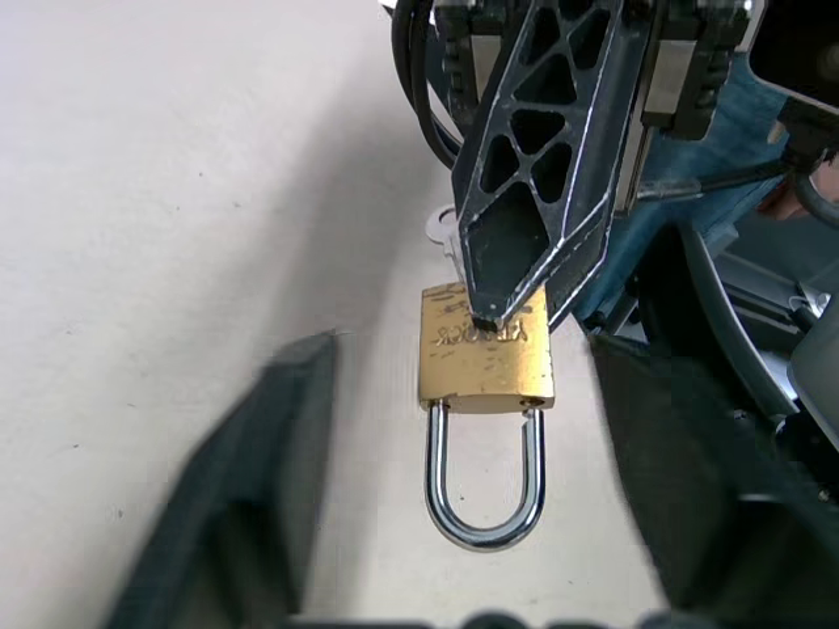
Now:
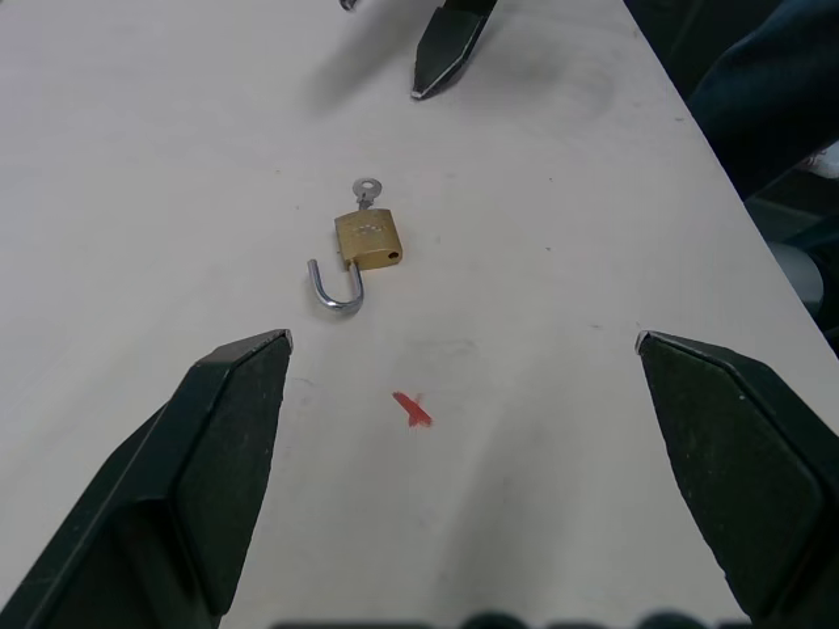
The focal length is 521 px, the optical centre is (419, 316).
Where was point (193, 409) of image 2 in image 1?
on the gripper
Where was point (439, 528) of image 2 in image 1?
out of view
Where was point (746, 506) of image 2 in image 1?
on the gripper
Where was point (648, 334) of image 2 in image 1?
on the gripper
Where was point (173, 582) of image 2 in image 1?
on the gripper
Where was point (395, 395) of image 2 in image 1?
out of view
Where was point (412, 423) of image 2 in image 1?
out of view
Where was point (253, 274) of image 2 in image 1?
out of view
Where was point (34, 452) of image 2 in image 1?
out of view
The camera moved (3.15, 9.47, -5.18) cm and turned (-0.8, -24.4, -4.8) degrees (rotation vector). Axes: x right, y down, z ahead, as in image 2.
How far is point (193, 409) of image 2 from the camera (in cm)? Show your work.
Match in image 1: it moves with the camera, so can't triangulate
Depth ≈ 6.8 cm
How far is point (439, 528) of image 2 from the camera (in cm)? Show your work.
Match in image 1: out of view, so can't triangulate
Depth ≈ 14.3 cm
